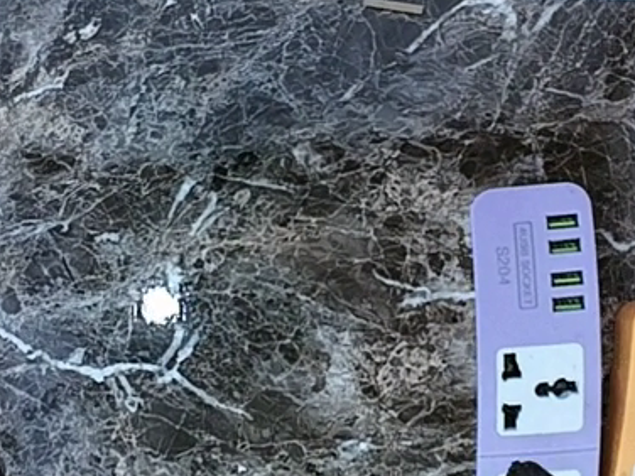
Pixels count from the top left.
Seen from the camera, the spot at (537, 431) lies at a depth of twenty centimetres.
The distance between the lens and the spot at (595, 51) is twenty-four centimetres.
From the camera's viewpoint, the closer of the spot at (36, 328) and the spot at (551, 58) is the spot at (551, 58).
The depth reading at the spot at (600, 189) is twenty-four centimetres.
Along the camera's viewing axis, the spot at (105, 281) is twenty-nine centimetres out.
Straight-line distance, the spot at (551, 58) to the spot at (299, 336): seventeen centimetres.
